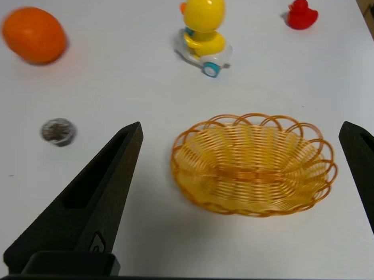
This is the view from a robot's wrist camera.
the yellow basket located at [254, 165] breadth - 20.9 cm.
